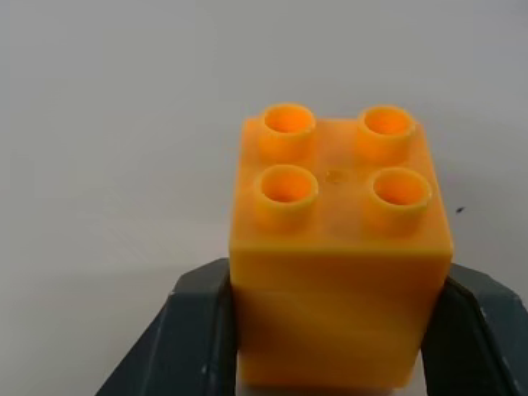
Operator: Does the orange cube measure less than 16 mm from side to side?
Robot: No.
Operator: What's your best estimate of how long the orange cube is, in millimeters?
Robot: 47 mm.
